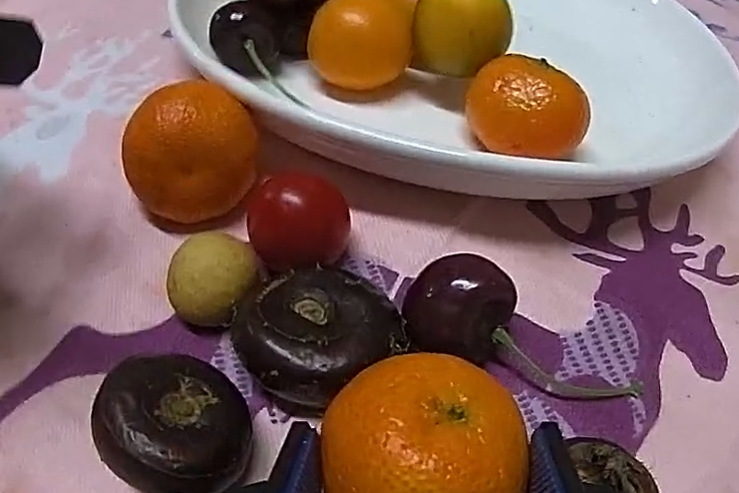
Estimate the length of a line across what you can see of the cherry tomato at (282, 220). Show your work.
Real size ≈ 2.9 cm
Endpoints: (246, 225), (349, 211)
Size in the image = sqrt((349 - 246)^2 + (225 - 211)^2) = 104 px
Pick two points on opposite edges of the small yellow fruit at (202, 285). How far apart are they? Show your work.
Real size ≈ 2.6 cm
Endpoints: (178, 317), (239, 239)
Size in the image = sqrt((239 - 178)^2 + (317 - 239)^2) = 99 px
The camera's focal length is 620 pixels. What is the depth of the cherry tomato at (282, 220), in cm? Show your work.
Depth = focal length * real size / size in the image = 620 * 2.9 / 104 = 17.3 cm
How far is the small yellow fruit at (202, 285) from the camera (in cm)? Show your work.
Depth = focal length * real size / size in the image = 620 * 2.6 / 99 = 16.3 cm
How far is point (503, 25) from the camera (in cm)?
20.8
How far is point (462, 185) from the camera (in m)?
0.18
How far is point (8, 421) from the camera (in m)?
0.13
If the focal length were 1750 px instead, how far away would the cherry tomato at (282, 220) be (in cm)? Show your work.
Depth = focal length * real size / size in the image = 1750 * 2.9 / 104 = 48.8 cm
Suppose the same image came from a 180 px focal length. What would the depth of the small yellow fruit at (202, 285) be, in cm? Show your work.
Depth = focal length * real size / size in the image = 180 * 2.6 / 99 = 4.7 cm
